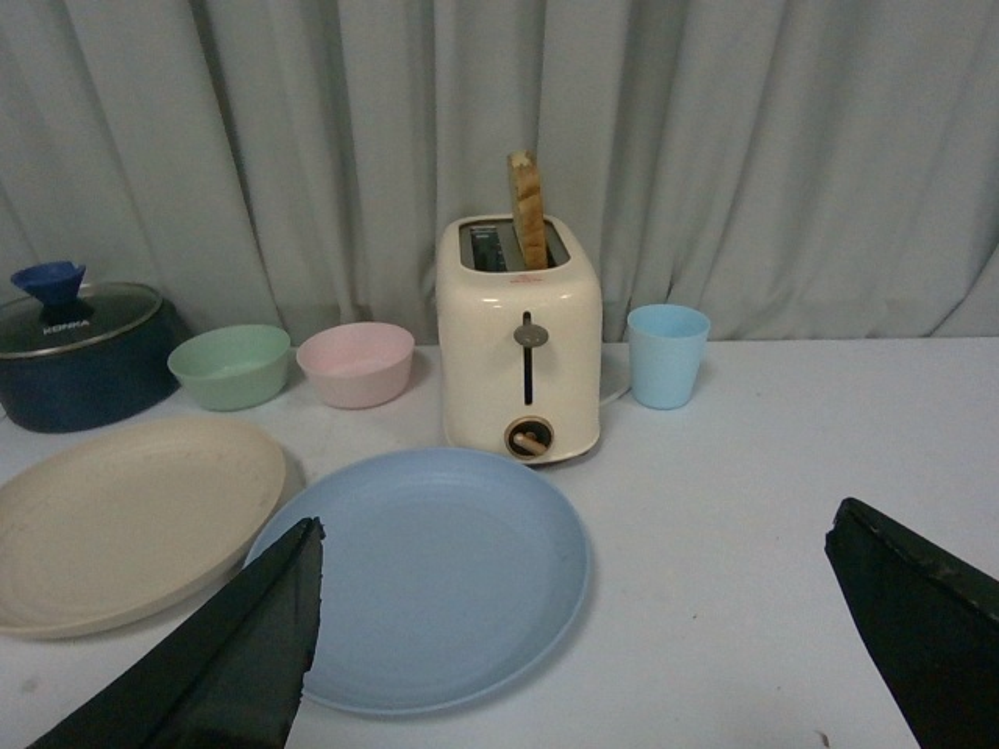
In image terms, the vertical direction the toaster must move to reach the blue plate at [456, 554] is down.
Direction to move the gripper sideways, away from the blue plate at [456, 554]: right.
